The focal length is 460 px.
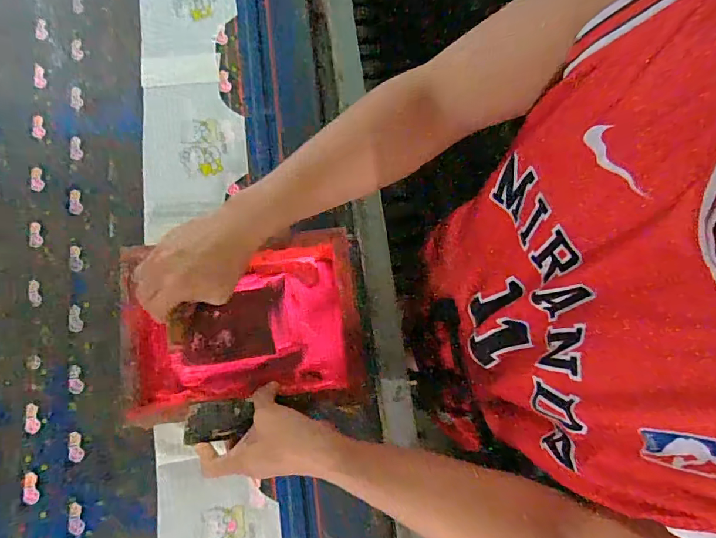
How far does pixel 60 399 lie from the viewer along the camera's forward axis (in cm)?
54.7

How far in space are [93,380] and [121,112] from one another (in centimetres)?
35.3

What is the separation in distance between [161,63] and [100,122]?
115 mm

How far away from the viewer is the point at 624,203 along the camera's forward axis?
0.870 ft

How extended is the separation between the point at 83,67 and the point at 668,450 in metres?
0.778

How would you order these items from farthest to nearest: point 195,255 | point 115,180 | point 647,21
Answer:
point 115,180 → point 195,255 → point 647,21

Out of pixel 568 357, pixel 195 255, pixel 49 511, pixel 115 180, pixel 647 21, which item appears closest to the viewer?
pixel 647 21

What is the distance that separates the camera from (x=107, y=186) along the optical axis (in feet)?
1.993

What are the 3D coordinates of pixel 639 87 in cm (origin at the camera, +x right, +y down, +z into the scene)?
(15.1, -9.7, 24.9)

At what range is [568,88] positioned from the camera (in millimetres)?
292

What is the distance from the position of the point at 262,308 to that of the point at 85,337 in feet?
0.706

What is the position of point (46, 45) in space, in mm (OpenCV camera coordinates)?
(-438, -314, 653)

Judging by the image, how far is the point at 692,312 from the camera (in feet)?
0.737

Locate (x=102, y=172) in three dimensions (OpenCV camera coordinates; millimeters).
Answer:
(-335, -127, 610)

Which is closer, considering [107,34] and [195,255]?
[195,255]

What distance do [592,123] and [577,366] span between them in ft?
0.499

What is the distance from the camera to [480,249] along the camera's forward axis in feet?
1.517

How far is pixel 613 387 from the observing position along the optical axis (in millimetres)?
272

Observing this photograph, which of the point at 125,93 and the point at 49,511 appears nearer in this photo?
the point at 49,511

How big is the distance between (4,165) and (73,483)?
0.417 meters

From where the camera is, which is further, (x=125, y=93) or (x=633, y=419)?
(x=125, y=93)

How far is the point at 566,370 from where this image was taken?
312mm

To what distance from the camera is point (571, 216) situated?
1.017ft
